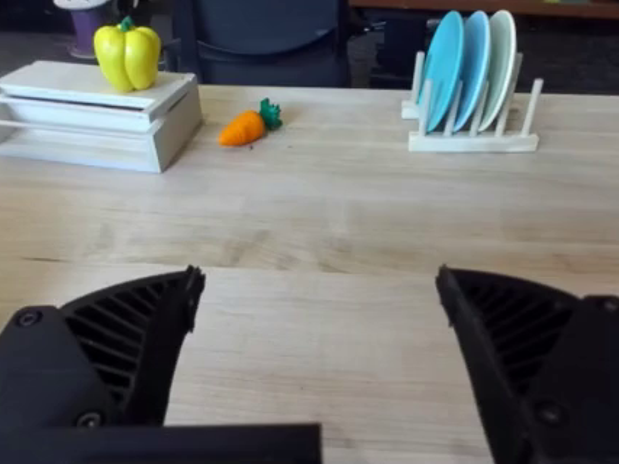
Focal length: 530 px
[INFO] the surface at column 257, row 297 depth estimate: 38.2 centimeters
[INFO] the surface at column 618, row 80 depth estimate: 251.0 centimeters
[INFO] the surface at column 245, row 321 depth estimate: 36.6 centimeters
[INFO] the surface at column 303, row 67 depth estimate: 135.7 centimeters
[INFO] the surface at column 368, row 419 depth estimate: 30.8 centimeters
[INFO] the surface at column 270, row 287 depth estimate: 38.9 centimeters
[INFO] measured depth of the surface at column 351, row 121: 57.9 centimeters
